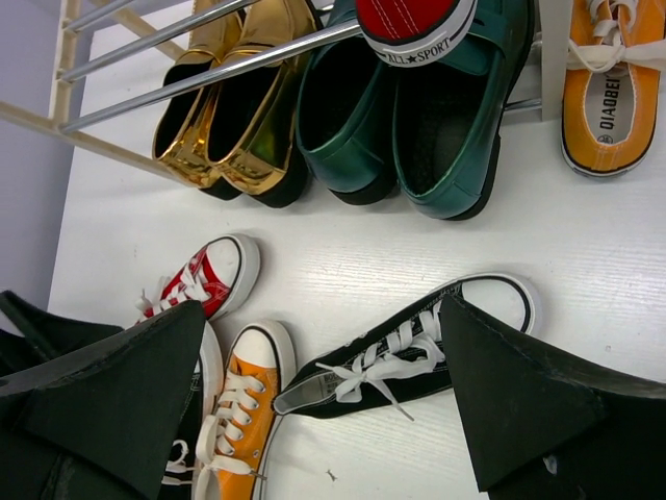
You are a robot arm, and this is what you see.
How far am I from the orange shoe located at 616,44, measured at the fingertips? (Unit: inches) A rough figure will do. 12 inches
I need the distance between the fingertips and the black shoe located at 399,358. (Unit: inches) A rough figure will do. 8 inches
Which way to the red shoe located at 408,31 from the tool tip, left or right? Right
If we only count the gripper's forward direction, how far is the red shoe located at 408,31 from the fingertips? (Unit: inches) A rough figure will do. 6 inches
